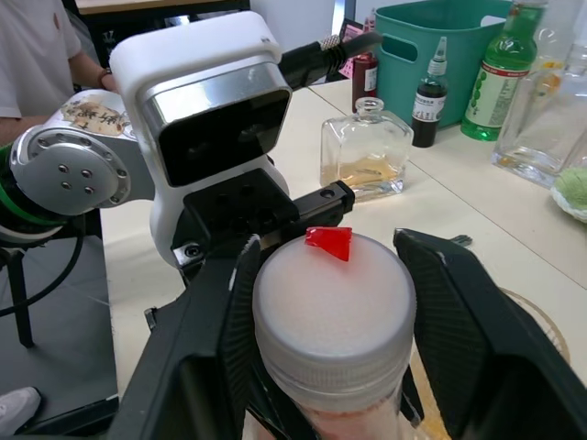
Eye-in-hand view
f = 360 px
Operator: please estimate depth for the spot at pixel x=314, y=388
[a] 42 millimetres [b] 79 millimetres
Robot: [b]
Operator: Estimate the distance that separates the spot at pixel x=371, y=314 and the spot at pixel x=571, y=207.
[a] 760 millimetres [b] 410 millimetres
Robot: [b]
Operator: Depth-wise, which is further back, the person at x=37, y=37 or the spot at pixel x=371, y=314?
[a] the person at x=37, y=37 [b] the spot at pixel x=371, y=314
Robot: [a]
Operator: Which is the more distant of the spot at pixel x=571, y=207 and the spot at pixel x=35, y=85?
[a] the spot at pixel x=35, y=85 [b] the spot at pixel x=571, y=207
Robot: [a]
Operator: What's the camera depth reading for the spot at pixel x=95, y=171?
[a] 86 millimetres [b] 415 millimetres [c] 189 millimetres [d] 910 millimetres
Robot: [c]
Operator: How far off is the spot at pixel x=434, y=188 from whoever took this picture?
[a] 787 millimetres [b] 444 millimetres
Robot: [b]
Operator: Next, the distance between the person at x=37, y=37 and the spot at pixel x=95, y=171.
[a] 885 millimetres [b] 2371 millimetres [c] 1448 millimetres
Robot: [a]
